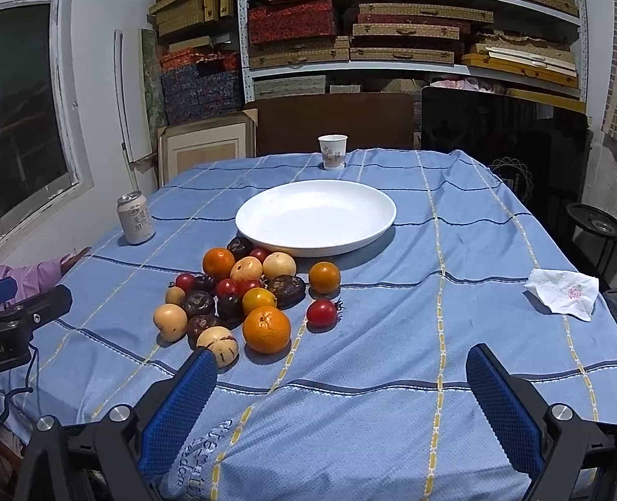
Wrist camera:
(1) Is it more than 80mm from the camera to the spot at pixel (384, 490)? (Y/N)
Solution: Y
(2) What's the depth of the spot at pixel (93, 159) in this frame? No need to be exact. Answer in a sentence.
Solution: The depth is 1272mm.
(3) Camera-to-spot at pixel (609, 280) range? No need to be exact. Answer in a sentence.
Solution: It's about 1043mm away.
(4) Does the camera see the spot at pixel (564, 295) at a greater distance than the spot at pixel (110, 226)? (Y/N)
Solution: N
